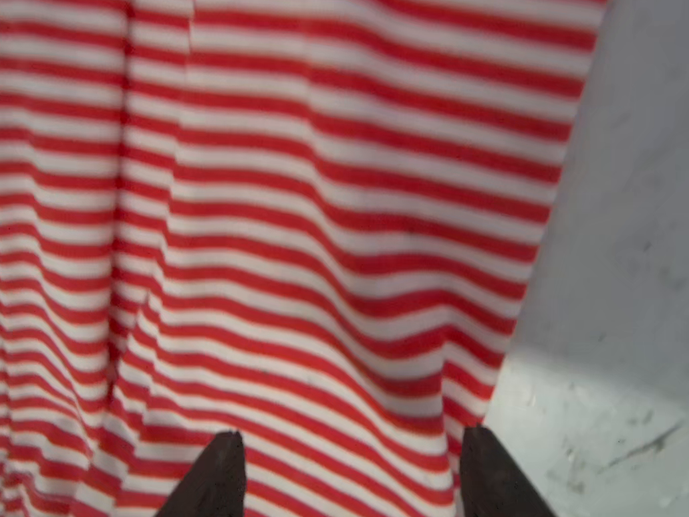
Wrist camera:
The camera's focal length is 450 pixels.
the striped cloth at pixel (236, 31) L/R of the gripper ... left
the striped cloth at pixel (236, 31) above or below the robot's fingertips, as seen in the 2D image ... above
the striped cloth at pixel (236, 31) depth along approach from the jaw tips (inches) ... 2.1
